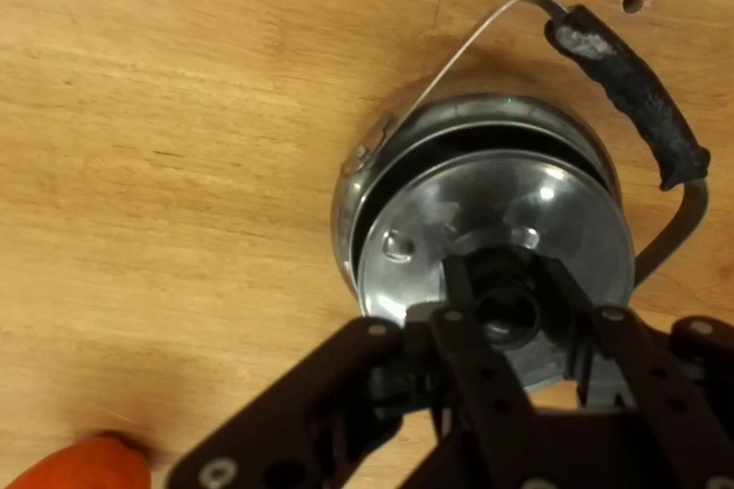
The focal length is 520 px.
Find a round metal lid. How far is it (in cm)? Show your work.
Location: (503, 195)
Endpoints: (364, 243), (625, 221)
Size in the image = √((625 − 364)² + (243 − 221)²) = 262 px
True size ≈ 8.6 cm
Depth = focal length × true size / size in the image = 520 × 8.6 / 262 = 17.1 cm
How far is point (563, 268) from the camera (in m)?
0.16
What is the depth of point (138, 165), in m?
0.24
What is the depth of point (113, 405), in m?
0.30
